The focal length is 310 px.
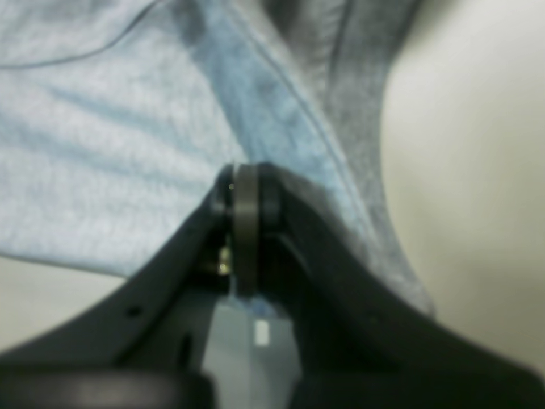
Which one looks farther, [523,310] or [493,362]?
[523,310]

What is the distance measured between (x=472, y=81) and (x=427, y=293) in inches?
3.04

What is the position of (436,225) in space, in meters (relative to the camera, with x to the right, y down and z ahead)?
(0.059, 0.008, 0.117)

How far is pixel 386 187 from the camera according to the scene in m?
0.113

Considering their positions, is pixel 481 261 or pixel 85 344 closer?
pixel 85 344

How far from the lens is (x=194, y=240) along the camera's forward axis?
81 mm

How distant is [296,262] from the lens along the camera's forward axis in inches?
3.13

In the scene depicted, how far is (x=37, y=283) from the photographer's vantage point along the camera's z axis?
145mm

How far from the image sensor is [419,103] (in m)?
0.114

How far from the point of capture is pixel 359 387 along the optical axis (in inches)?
1.61

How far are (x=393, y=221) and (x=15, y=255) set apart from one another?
0.175 m

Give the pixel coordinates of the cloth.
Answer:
[88,114]

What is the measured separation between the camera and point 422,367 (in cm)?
4.9

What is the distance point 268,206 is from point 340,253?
0.025m

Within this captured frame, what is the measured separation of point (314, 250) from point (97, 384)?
0.053 meters

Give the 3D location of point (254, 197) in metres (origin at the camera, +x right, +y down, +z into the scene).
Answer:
(-0.006, -0.002, 0.093)

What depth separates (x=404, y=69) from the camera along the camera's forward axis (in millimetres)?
111

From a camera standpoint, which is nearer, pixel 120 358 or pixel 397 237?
pixel 120 358
